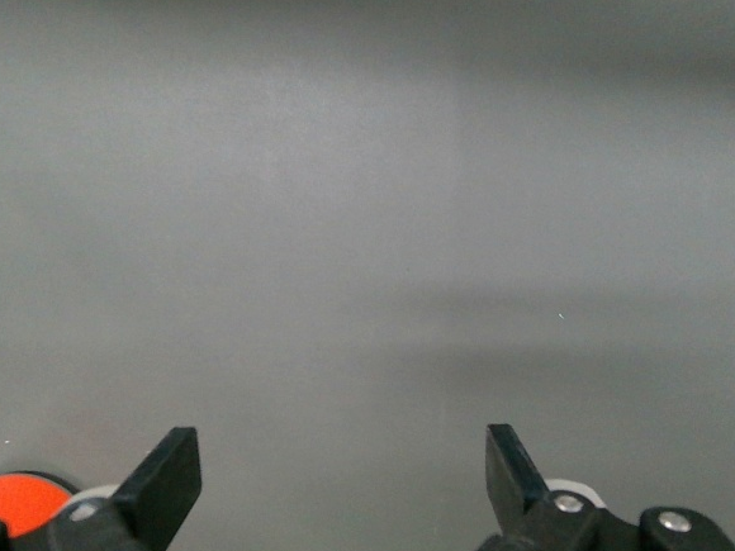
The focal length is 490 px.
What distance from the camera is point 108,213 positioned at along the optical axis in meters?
0.585

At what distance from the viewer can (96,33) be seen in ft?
1.799

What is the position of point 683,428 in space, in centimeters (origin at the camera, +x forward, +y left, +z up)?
(60.1, -39.3, -19.1)

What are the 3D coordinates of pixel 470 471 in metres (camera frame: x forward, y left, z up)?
(0.624, -0.132, -0.250)

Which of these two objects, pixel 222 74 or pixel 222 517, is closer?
pixel 222 74

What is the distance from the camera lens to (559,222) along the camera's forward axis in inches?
22.13

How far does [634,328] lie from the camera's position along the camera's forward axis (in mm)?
581

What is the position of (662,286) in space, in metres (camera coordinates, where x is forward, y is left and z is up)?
(0.570, -0.348, -0.013)

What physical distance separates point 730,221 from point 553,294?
0.217 m

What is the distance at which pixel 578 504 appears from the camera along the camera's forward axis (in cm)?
10.2

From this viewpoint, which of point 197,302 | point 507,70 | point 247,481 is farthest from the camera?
point 247,481

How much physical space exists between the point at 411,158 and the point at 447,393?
287mm

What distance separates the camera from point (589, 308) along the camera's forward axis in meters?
0.579

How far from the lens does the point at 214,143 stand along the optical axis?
0.564 m

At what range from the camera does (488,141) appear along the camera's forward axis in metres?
0.550

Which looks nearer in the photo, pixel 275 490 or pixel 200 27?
pixel 200 27

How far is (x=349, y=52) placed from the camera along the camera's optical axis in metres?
0.540

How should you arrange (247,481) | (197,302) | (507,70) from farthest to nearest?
(247,481) → (197,302) → (507,70)

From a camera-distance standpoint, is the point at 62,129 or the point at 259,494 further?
the point at 259,494

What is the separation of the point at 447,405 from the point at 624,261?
27.1 centimetres

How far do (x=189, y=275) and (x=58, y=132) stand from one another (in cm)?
22.1

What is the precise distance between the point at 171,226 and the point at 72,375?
0.237m

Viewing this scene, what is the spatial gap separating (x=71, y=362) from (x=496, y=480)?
24.91 inches
